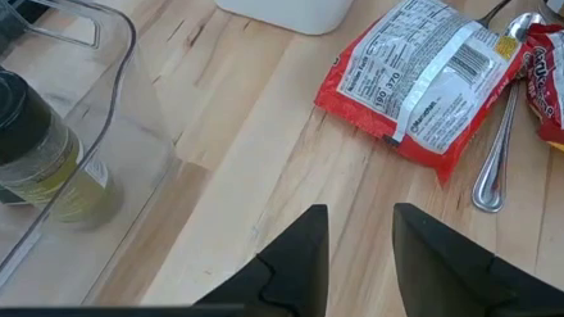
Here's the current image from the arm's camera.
Between the metal spoon seen at (504, 140) and point (158, 93), the one lying at greater depth is point (158, 93).
The 3D distance between point (298, 170) and the metal spoon seen at (504, 140) comes to 15 centimetres.
Seen from the camera, point (298, 170) lies at a depth of 29 centimetres.
Comparing point (236, 291) with point (562, 236), the nearer to the camera is point (236, 291).
The actual distance between point (477, 45) and point (158, 93) is close to 25 centimetres.
